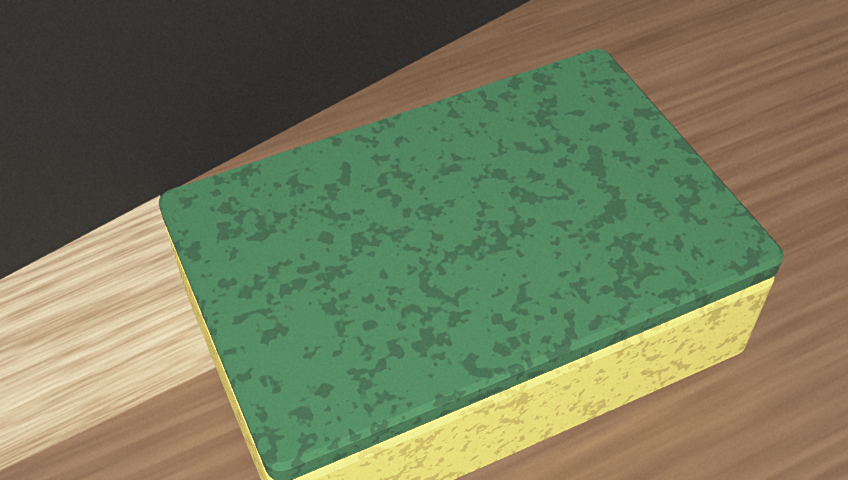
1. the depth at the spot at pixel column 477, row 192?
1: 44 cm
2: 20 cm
2
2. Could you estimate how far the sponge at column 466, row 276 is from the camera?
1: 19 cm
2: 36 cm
1
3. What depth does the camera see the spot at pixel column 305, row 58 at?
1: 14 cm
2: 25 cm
2
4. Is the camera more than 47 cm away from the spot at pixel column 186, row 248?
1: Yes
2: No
2
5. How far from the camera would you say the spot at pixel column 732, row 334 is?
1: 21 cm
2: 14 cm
1
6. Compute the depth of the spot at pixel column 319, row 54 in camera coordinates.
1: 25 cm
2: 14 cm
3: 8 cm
1
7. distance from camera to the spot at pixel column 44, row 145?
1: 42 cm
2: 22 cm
2
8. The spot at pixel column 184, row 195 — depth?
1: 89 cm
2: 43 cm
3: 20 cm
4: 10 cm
3
